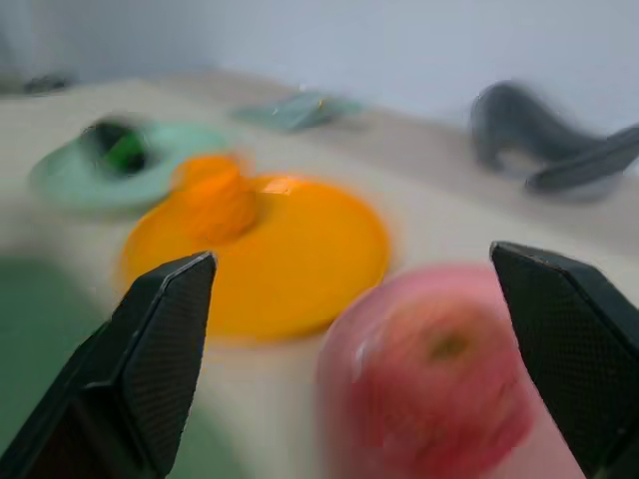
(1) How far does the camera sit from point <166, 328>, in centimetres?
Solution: 7.0 centimetres
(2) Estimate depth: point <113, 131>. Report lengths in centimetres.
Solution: 38.8 centimetres
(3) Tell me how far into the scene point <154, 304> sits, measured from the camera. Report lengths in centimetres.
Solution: 6.8 centimetres
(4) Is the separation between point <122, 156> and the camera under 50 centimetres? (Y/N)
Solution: Y
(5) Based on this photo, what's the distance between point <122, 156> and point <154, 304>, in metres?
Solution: 0.374 metres
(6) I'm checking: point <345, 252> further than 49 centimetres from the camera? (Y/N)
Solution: N
